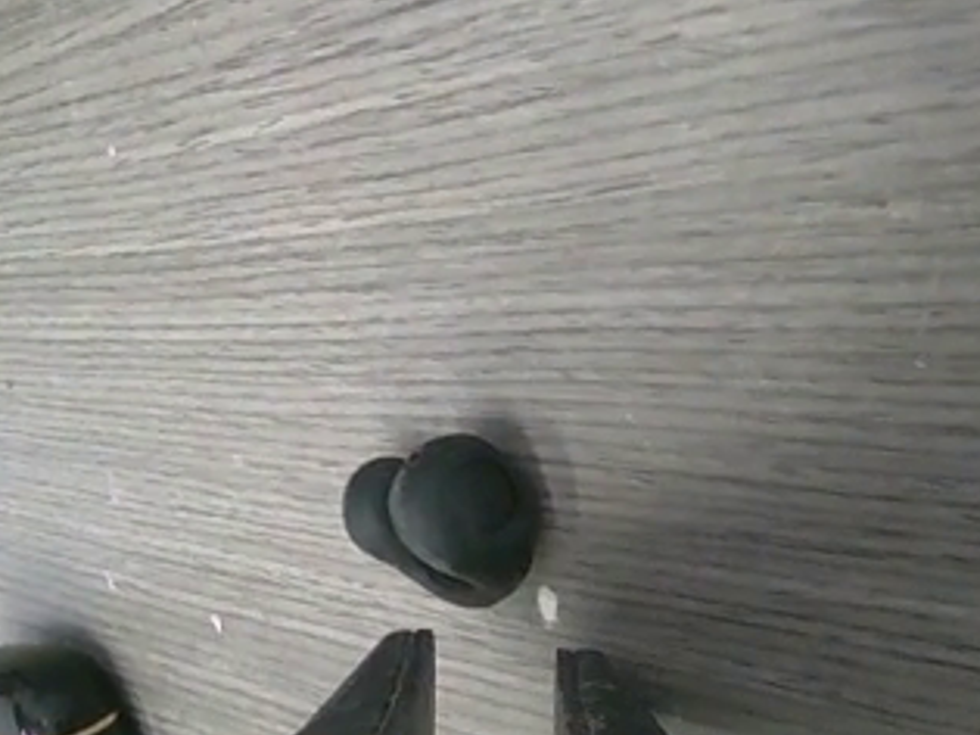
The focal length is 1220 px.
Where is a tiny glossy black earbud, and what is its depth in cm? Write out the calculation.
Location: (449, 515)
Edges: (409, 575), (488, 444)
Apparent size = sqrt((488 - 409)^2 + (575 - 444)^2) = 153 px
Real size ≈ 1.9 cm
Depth = focal length * real size / apparent size = 1220 * 1.9 / 153 = 15.2 cm
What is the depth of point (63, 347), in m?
0.21
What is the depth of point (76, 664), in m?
0.24
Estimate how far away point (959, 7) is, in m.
0.09
